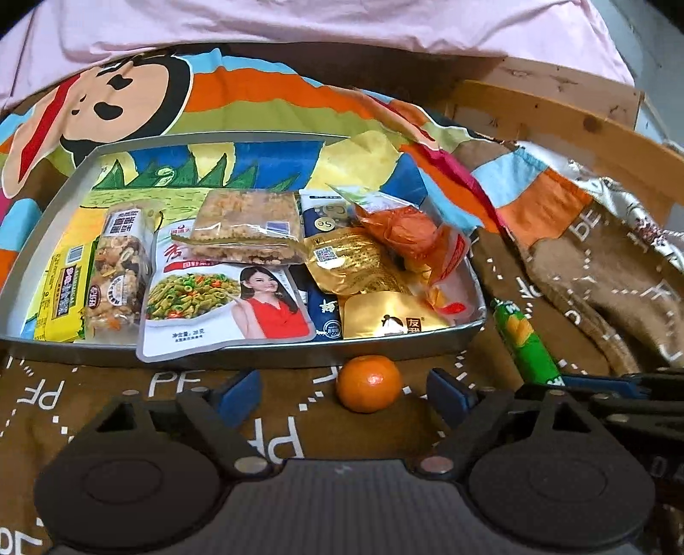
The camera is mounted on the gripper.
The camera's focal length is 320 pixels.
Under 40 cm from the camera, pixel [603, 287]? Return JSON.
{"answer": true}
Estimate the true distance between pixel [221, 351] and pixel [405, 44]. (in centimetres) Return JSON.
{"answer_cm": 53.7}
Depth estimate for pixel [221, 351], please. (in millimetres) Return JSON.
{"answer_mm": 144}
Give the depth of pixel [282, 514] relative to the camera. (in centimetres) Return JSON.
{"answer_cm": 4.4}
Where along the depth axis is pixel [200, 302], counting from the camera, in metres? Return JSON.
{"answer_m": 0.164}
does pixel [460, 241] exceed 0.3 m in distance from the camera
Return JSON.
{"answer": false}
